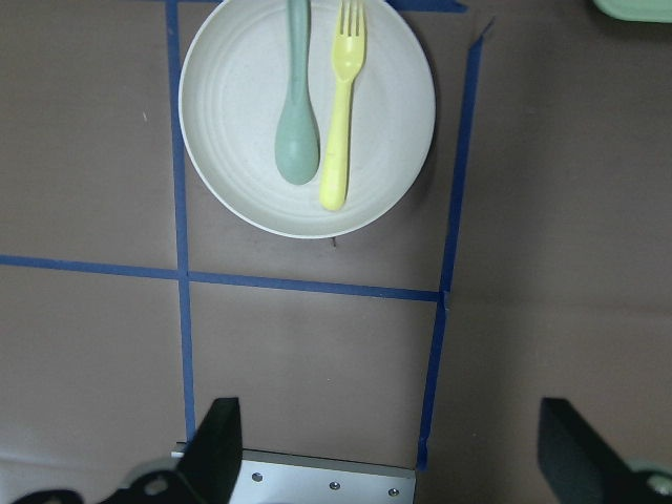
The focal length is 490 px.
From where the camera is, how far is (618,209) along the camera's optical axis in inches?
16.12

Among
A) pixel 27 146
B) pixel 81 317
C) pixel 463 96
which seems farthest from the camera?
pixel 81 317

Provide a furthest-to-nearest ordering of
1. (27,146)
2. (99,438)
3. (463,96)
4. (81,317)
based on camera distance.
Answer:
(99,438), (81,317), (27,146), (463,96)

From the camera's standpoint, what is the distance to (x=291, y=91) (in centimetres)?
39.7

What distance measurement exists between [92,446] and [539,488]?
474 millimetres

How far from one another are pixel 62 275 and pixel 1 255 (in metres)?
0.060

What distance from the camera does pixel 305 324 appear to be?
1.530 feet

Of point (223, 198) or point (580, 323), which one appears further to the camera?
point (580, 323)

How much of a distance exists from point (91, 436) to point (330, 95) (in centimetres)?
43.6

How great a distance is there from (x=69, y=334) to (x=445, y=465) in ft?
1.319

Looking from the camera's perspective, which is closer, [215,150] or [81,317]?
[215,150]

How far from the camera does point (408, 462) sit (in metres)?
0.503

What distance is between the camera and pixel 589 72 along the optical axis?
0.380m

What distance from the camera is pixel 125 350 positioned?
1.611 ft

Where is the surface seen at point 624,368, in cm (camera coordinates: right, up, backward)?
(25.8, -10.8, -45.2)

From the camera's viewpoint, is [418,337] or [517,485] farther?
[517,485]

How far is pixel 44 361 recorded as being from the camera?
50.3 cm

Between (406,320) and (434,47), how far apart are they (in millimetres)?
236

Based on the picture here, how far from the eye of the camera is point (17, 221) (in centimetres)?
45.7

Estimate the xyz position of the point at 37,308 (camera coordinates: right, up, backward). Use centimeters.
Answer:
(-30.4, -5.6, -48.5)

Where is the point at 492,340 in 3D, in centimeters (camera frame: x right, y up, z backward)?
(13.7, -8.3, -45.5)

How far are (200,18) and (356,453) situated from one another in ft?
1.411

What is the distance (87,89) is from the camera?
0.416 meters
